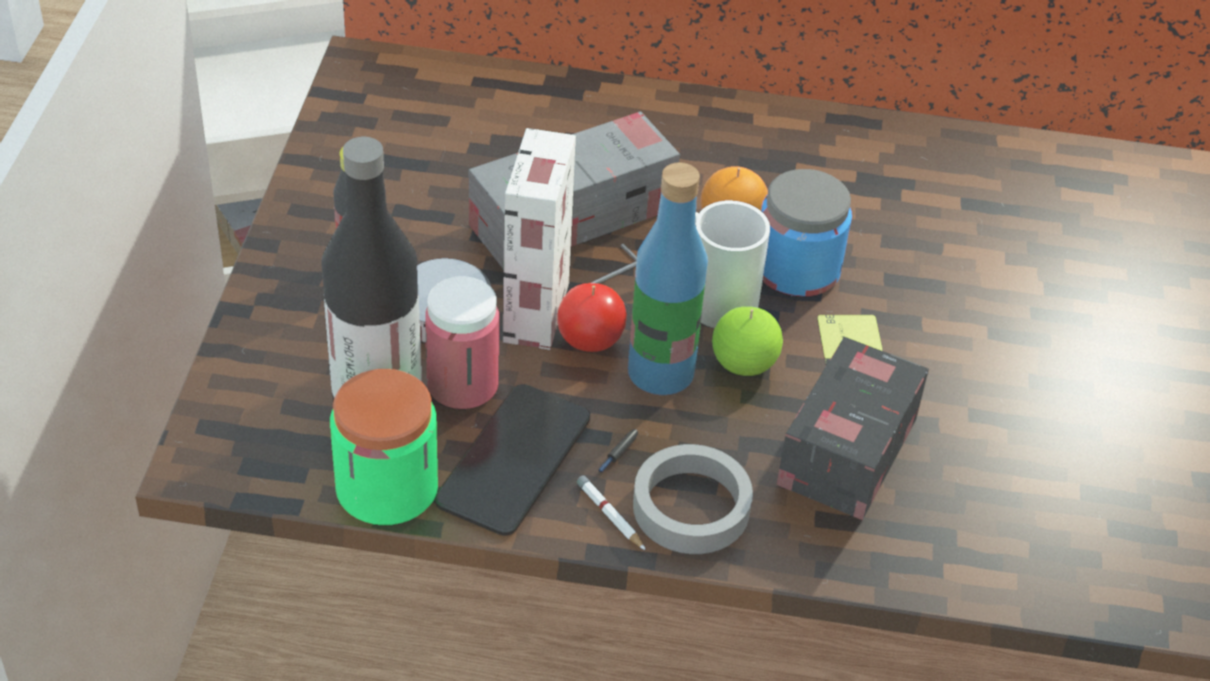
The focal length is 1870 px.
<question>How far do you reckon the jar at pixel 805,232 is from the bottle at pixel 370,277? Answer in a sentence.</question>
<answer>It comes to 0.44 m.</answer>
<question>Given 3.5 m, is the pencil at pixel 609,510 nearer the camera than that? (yes/no)</question>
<answer>Yes.</answer>
<question>What is the distance between the camera and the mug at pixel 732,257? Tell me briefly.</question>
<answer>Maybe 1.65 m.</answer>
<question>From where this photo was taken, how far away is the bottle at pixel 370,277? Tell me briefly.</question>
<answer>Looks like 1.46 m.</answer>
<question>How far off is point 369,451 from whoever took this picture? Answer in a sentence.</question>
<answer>I'd say 1.47 m.</answer>
